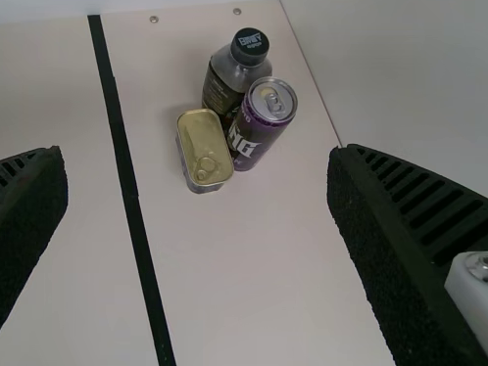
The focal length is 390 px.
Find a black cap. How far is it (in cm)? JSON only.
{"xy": [249, 46], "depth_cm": 41.0}
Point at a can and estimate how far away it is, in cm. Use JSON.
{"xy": [267, 112], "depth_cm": 39.8}
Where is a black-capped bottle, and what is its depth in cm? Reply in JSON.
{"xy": [240, 63], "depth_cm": 42.0}
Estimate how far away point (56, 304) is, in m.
0.415
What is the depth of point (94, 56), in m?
0.556
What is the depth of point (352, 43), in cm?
51.6
